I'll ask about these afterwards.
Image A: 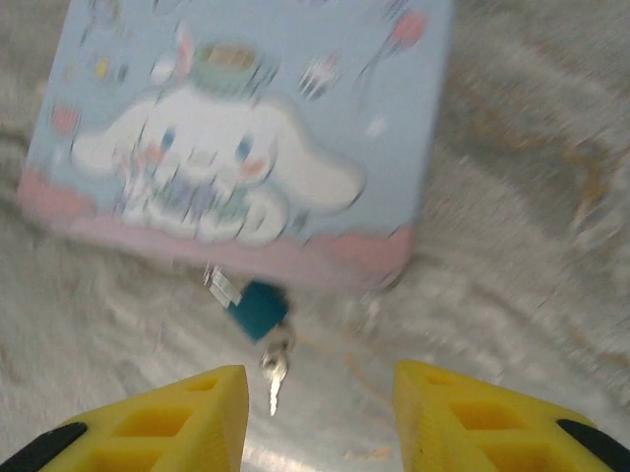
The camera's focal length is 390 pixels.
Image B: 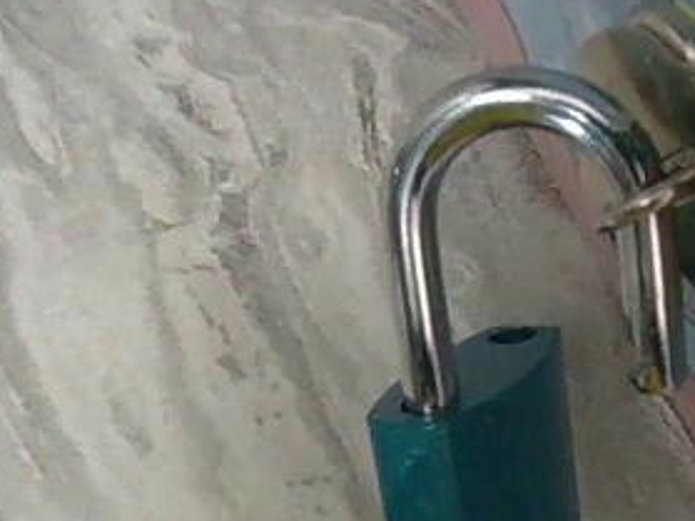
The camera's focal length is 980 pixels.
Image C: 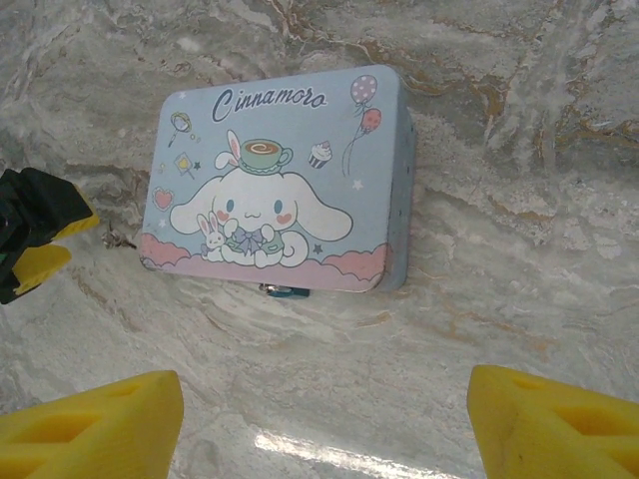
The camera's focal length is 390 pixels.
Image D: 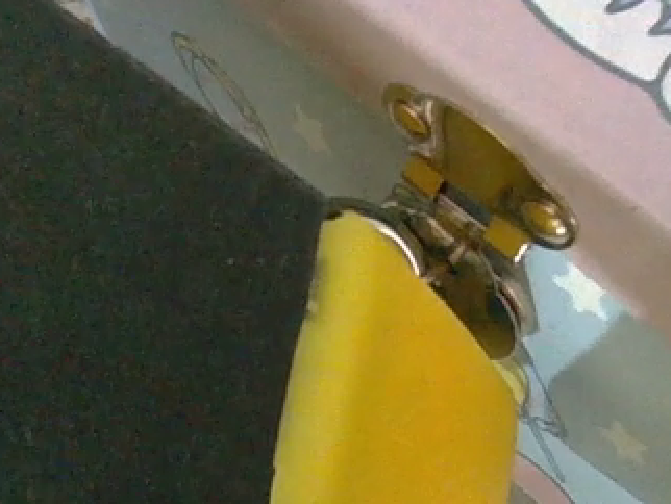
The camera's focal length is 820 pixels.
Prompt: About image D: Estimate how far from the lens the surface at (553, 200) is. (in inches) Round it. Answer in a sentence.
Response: I'd say 3 inches.

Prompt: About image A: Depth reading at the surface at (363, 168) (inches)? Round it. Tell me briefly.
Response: About 5 inches.

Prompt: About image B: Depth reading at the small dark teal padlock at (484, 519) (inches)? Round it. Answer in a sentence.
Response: The camera is 3 inches from the small dark teal padlock at (484, 519).

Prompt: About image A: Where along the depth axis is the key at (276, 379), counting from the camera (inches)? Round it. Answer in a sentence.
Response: Its depth is about 8 inches.

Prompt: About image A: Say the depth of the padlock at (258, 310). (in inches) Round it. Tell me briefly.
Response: Maybe 8 inches.

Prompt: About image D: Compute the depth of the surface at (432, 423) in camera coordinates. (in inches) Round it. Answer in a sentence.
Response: The depth is 3 inches.

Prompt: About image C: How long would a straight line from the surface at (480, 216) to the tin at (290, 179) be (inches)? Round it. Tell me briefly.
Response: Around 5 inches, point to point.

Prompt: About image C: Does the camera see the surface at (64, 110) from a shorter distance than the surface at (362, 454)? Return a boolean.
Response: False

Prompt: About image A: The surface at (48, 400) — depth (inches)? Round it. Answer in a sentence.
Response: The surface at (48, 400) sits about 9 inches away.

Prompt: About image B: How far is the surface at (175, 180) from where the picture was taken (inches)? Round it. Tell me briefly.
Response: About 4 inches from the camera.

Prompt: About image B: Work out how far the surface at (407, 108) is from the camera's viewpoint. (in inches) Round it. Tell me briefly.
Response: Maybe 4 inches.

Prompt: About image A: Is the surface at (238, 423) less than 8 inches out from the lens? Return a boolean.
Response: True

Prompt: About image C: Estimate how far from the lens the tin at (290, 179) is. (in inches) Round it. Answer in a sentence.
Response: I'd estimate 9 inches.

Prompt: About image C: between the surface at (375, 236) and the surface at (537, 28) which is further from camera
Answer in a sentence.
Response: I'd go with the surface at (537, 28).

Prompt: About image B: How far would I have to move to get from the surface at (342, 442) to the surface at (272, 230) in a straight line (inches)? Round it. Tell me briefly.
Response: 1 inch or so.

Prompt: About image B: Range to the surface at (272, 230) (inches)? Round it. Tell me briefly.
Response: Around 4 inches.

